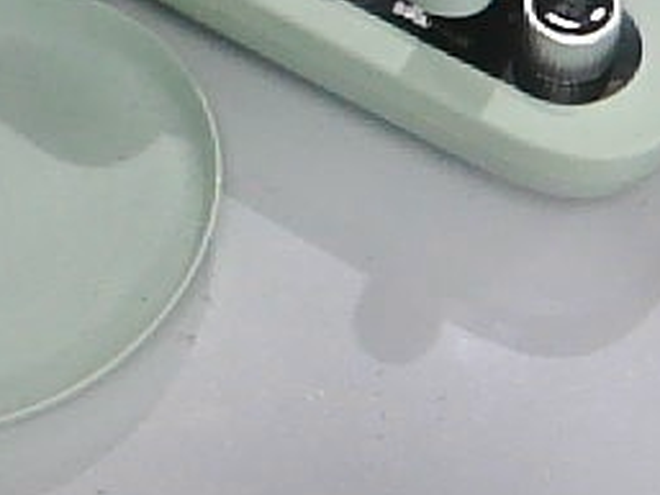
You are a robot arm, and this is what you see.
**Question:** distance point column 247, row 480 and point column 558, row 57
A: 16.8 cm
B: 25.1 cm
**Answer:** A: 16.8 cm

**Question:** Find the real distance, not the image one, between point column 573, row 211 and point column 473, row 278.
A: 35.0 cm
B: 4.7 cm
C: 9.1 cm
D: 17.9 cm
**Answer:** B: 4.7 cm

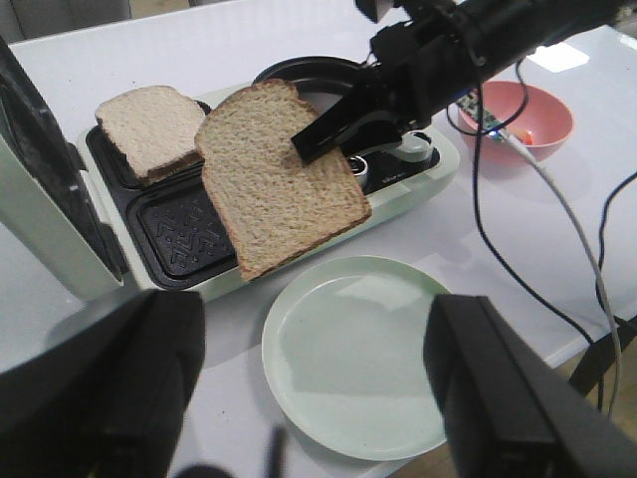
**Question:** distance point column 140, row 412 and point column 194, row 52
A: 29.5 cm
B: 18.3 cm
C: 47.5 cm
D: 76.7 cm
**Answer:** D: 76.7 cm

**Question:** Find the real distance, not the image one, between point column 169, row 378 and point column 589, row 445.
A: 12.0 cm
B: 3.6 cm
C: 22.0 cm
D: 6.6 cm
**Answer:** D: 6.6 cm

